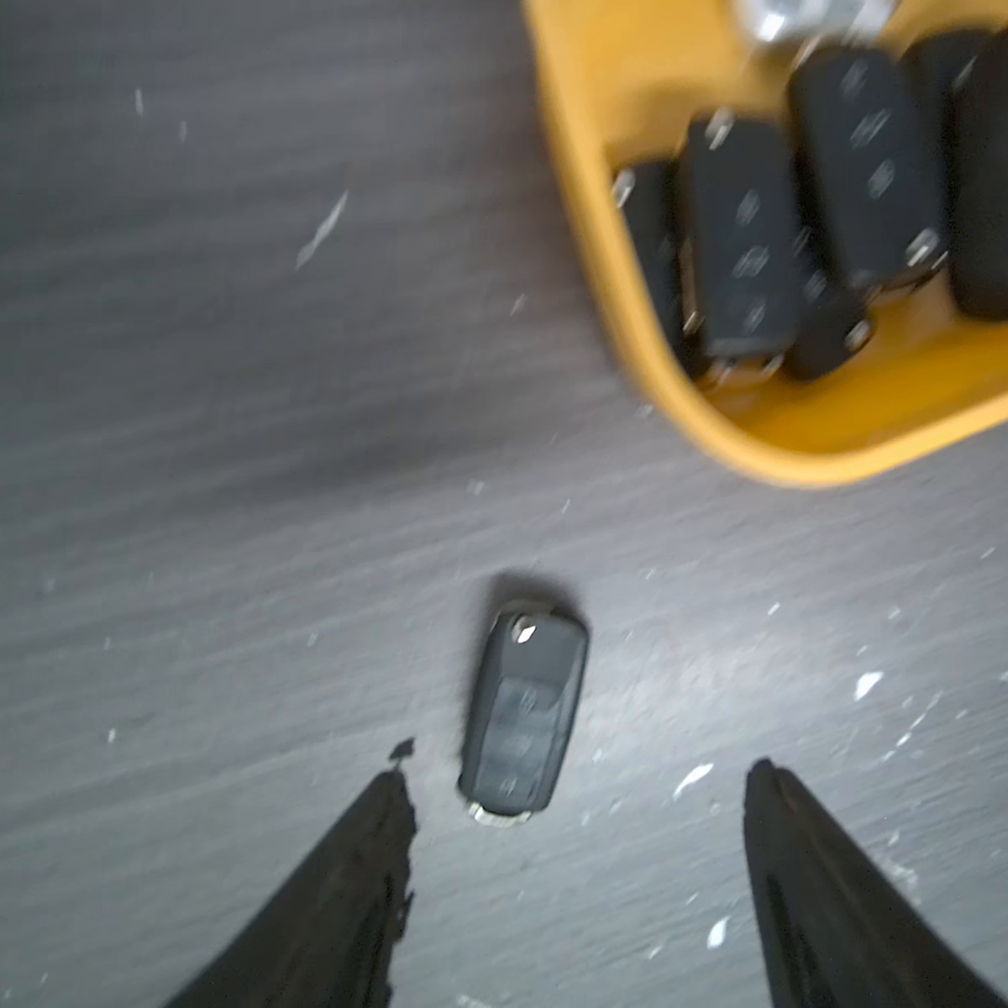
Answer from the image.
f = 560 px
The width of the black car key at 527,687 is 3.2 cm.
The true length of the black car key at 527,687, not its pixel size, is 6.8 cm.
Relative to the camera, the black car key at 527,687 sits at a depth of 17.4 cm.
